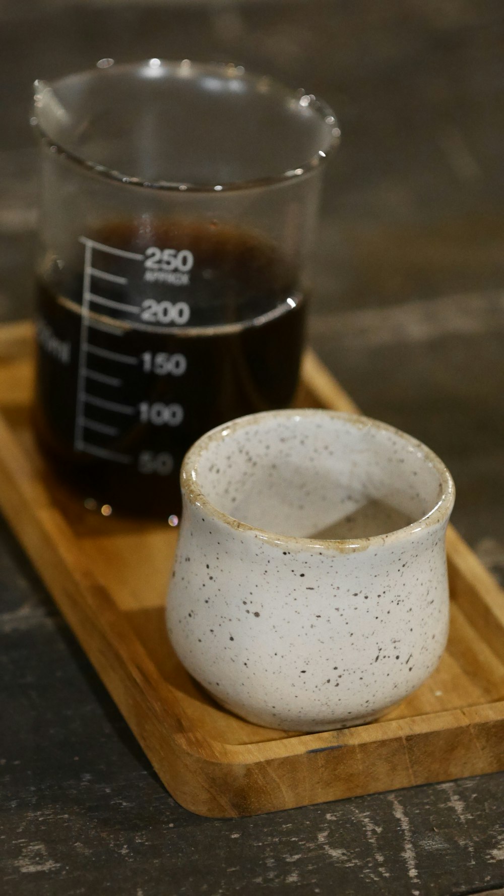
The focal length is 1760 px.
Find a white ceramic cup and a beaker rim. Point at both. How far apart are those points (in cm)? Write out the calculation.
White ceramic cup: pixel (310, 566), depth ≈ 34.7 cm
Beaker rim: pixel (194, 72), depth ≈ 45.1 cm
Gap across the image ≈ 12.3 cm
Depth gap = 45.1 − 34.7 = 10.4 cm
Distance = √(gap across the image² + depth gap²) = √(12.3² + 10.4²) = 16.1 cm
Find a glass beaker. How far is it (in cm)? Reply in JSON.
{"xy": [168, 263], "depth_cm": 41.1}
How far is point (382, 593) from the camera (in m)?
0.354
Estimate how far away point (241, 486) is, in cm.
38.4
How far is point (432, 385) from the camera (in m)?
0.515
